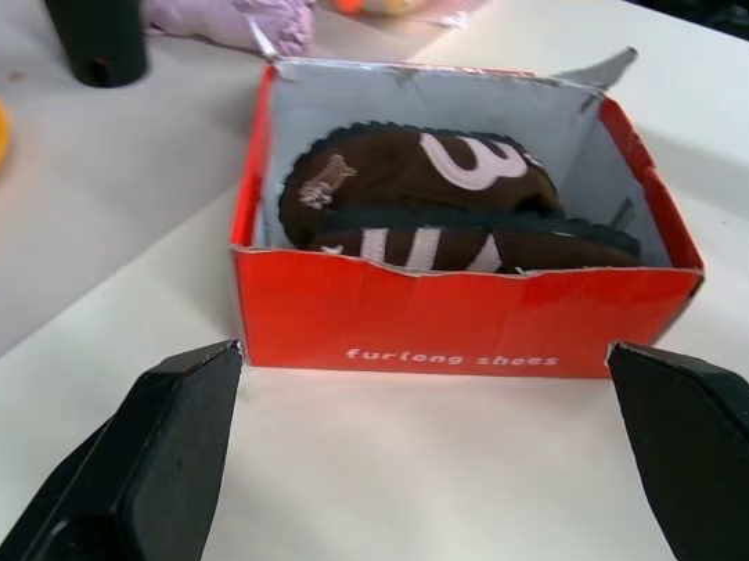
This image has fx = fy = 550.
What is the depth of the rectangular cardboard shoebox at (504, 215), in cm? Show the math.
True span ≈ 20.0 cm
Opposite edges: (232, 222), (678, 212)
Span in the image = √((678 − 232)² + (222 − 212)²) = 446 px
Depth = focal length × true span ÷ span in the image = 550 × 20.0 ÷ 446 = 24.7 cm
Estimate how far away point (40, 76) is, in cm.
40.5
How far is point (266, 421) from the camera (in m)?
0.252
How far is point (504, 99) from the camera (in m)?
0.310
